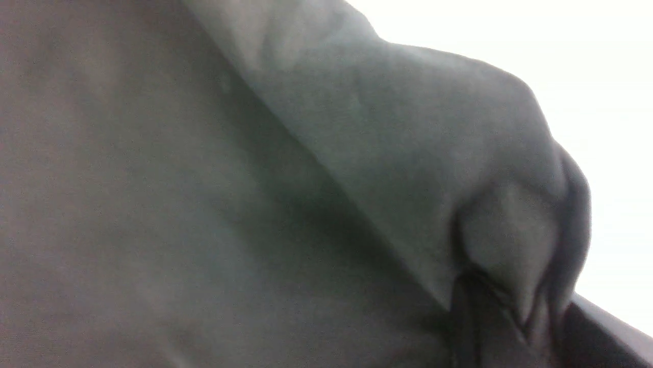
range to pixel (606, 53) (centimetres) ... 18
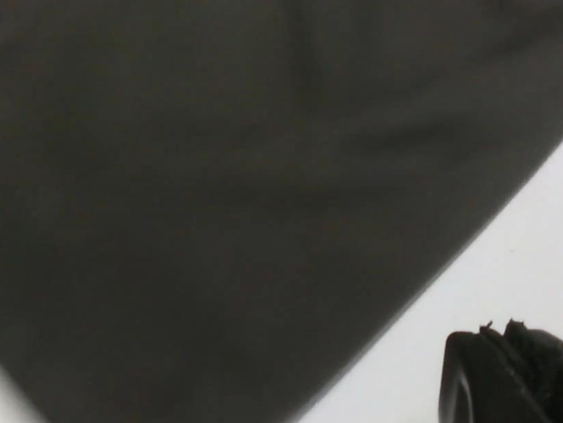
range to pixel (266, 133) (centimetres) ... 26
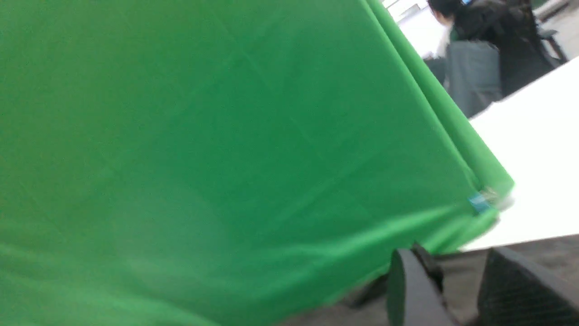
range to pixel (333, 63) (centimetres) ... 50
